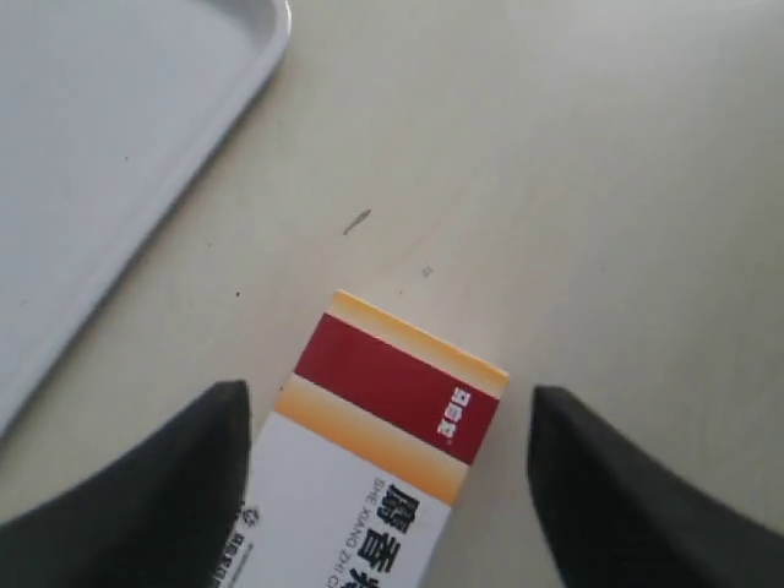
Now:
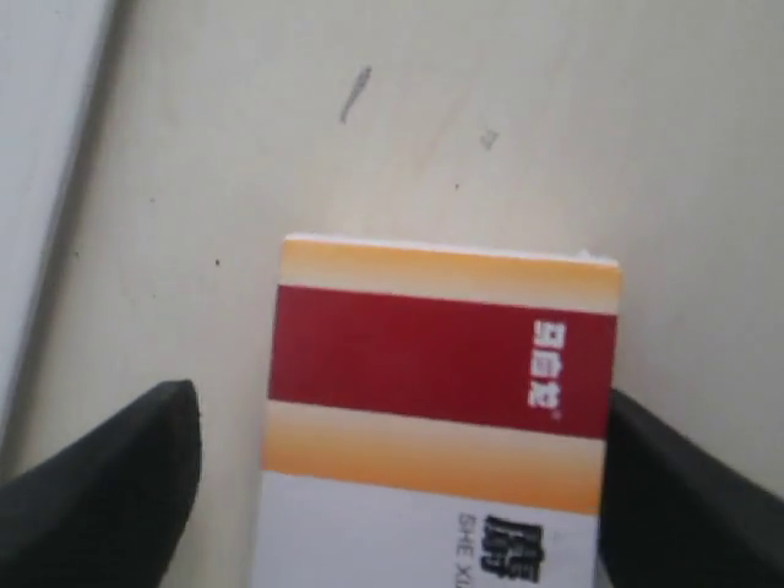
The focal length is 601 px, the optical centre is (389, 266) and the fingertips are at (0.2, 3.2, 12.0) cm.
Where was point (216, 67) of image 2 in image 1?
[277, 183]
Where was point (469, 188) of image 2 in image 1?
[409, 295]
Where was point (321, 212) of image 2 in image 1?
[317, 283]
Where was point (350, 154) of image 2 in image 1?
[343, 255]
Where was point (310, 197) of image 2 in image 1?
[311, 272]
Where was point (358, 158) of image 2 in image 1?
[347, 258]
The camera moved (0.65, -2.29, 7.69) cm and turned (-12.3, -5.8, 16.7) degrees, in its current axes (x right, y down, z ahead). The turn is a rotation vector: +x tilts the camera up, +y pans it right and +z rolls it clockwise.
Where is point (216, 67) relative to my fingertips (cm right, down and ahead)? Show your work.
Same point in image 1: (277, 183)
Lens distortion: small
Corrected for the turn = (277, 183) rotated by (12.3, 5.8, -16.7) degrees = (296, 79)
Shift in x = 296 - 216 = 80 px
Pixels from centre = 296 - 389 = -93 px
Depth = (focal length * move right - pixels from centre * move ahead) / shift = (601 * 0.65 - (-93) * 7.69) / 80 = (390.65 - (-715.17)) / 80 = 1105.82 / 80 = 13.8 cm
Right of the camera = (x - centre x) * depth / focal length = (216 - 389) * 13.8 / 601 = -4.0 cm
Down from the camera = (y - centre y) * depth / focal length = (67 - 266) * 13.8 / 601 = -4.6 cm
Offset = (right, down, depth) - fingertips = (-4.0, -4.6, 13.8) - (0.2, 3.2, 12.0) = (-4.2, -7.8, 1.8) cm
Between the fingers? no
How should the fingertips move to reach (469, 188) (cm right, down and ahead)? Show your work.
Same point in image 1: (409, 295)
Lens distortion: small
Corrected for the turn = (409, 295) rotated by (12.3, 5.8, -16.7) degrees = (459, 150)
Shift in y = 150 - 188 = -38 px
Pixels from centre = 150 - 266 = -116 px
Depth = (focal length * move down - pixels from centre * move ahead) / shift = (601 * (-2.29) - (-116) * 7.69) / (-38) = (-1376.29 - (-892.04)) / (-38) = -484.25 / (-38) = 12.7 cm
Right of the camera = (x - centre x) * depth / focal length = (469 - 389) * 12.7 / 601 = 1.7 cm
Down from the camera = (y - centre y) * depth / focal length = (188 - 266) * 12.7 / 601 = -1.6 cm
Offset = (right, down, depth) - fingertips = (1.7, -1.6, 12.7) - (0.2, 3.2, 12.0) = (1.5, -4.8, 0.7) cm
Between the fingers? no
